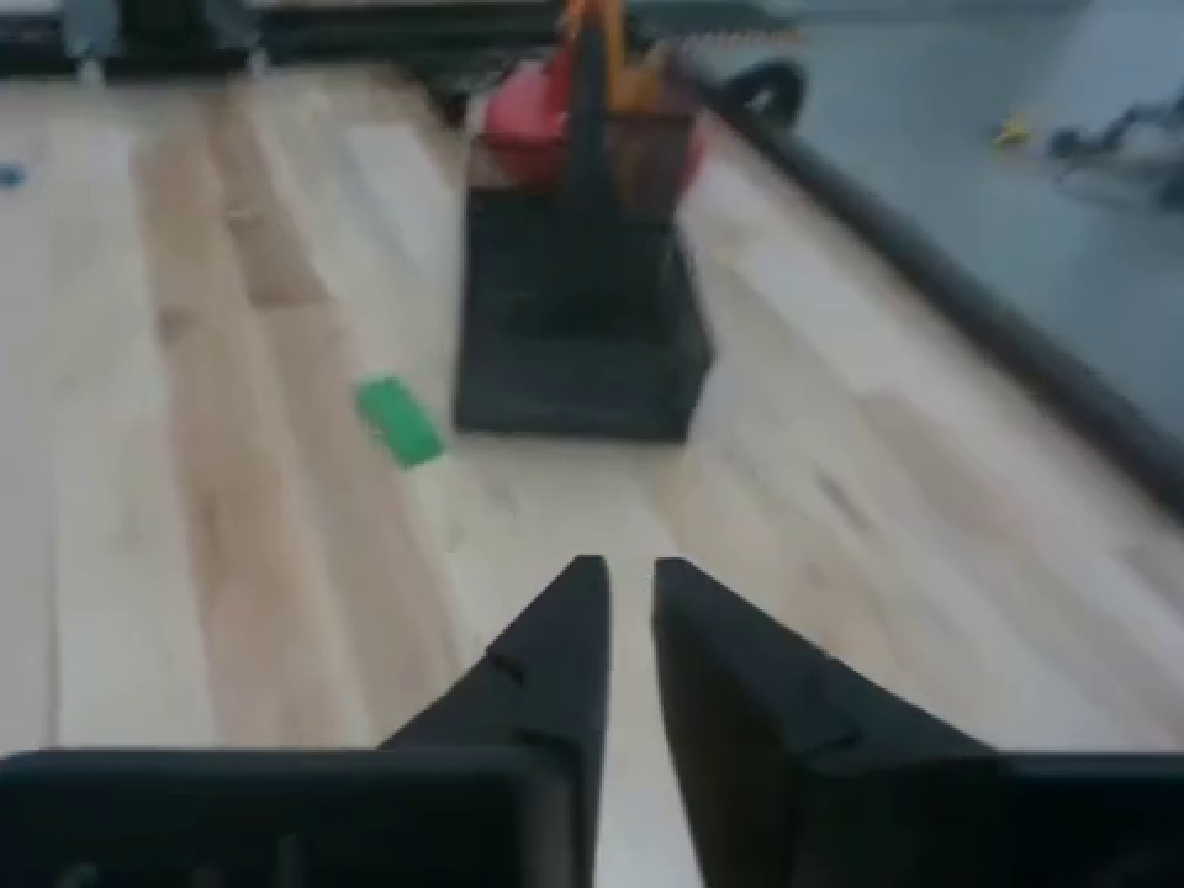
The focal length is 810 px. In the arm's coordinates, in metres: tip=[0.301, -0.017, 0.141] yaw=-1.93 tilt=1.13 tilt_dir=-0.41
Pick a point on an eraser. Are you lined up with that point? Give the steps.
Eraser: pixel (400, 423)
Where the gripper would land if it went straight down: below the image
Gap right in the image: about -0.058 m
Gap up in the image: about 0.181 m
Image right, in the arm's axes = (cos(yaw), sin(yaw)) = (cos(-1.93), sin(-1.93)) = (-0.352, -0.936)
Image up, in the arm's axes = (-sin(yaw), cos(yaw)) = (0.936, -0.352)
Move = gap right * image right + gap up * image up = -0.058 * (-0.352, -0.936) + 0.181 * (0.936, -0.352) = (0.190, -0.009) m
Target = tip + move = (0.301, -0.017) + (0.190, -0.009) = (0.491, -0.026) m
Distance to move = sqrt(0.190^2 + (-0.009)^2) = 0.190 m
Lined up (within 0.02 m)? 0.190 >= 0.02, so no
